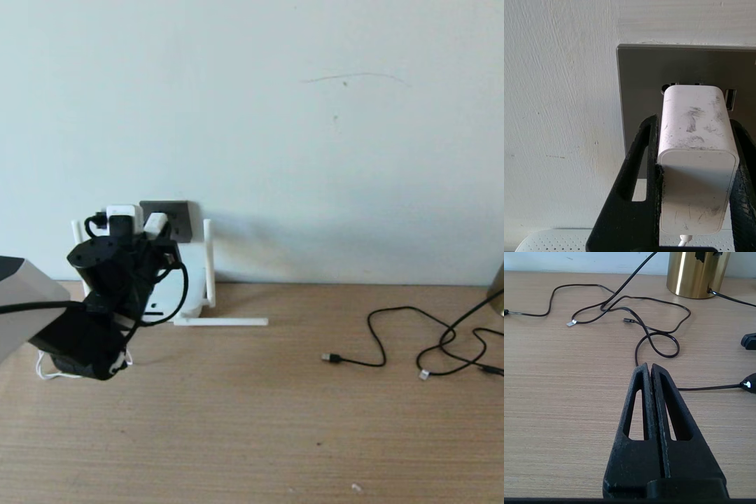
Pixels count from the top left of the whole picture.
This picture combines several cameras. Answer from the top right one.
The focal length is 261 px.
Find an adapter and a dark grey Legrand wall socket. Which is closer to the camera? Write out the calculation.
Adapter: at (697, 156), depth ~ 9.4 cm
Dark grey Legrand wall socket: at (751, 80), depth ~ 13.9 cm
Compare the depths: 9.4 < 13.9
Closer to the camera: adapter
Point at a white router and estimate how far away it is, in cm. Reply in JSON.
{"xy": [549, 248], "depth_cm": 20.2}
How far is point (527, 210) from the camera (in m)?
0.205
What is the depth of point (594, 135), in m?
0.167
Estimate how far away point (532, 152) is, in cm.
17.5
